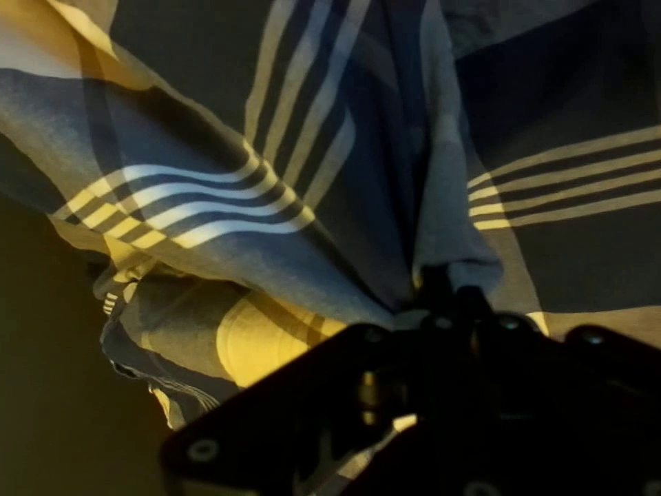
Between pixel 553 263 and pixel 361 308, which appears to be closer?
pixel 361 308

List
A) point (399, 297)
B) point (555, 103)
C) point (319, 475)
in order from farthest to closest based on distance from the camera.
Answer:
point (555, 103) > point (399, 297) > point (319, 475)

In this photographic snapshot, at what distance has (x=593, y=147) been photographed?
20.6 cm

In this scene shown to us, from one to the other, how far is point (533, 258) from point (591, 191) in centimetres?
4.2

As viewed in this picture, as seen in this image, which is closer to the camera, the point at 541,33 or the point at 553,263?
the point at 541,33

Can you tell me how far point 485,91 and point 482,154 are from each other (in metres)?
0.027

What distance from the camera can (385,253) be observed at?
0.155 m

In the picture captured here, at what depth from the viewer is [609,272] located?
23.8 centimetres

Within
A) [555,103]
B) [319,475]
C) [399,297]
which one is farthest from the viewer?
[555,103]

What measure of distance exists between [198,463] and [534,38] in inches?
7.36

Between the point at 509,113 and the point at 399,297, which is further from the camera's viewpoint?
the point at 509,113

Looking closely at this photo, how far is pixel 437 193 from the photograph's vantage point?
5.89 inches

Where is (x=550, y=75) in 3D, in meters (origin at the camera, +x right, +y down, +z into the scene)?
(0.087, -0.068, 0.195)

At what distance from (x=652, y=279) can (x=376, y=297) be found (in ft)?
0.516

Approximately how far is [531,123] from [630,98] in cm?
3.7

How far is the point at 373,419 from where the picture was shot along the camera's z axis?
0.123 metres

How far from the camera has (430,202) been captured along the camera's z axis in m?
0.150

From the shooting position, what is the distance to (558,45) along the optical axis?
18.9 centimetres

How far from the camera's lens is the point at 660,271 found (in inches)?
9.09

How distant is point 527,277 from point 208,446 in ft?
0.664

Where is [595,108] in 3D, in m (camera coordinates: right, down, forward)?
(0.105, -0.055, 0.197)

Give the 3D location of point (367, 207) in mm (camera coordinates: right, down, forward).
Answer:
(11, -12, 154)

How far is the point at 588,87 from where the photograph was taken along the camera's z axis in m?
0.192
